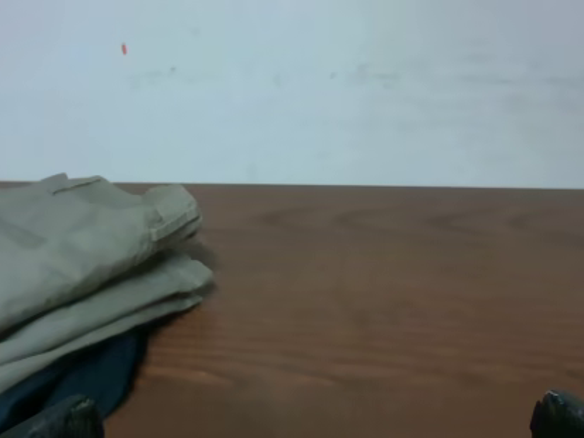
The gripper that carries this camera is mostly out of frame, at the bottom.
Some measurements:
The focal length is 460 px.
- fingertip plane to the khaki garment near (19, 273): 16.8 cm
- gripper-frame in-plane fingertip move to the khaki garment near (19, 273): 17.8 cm left, 5.7 cm down
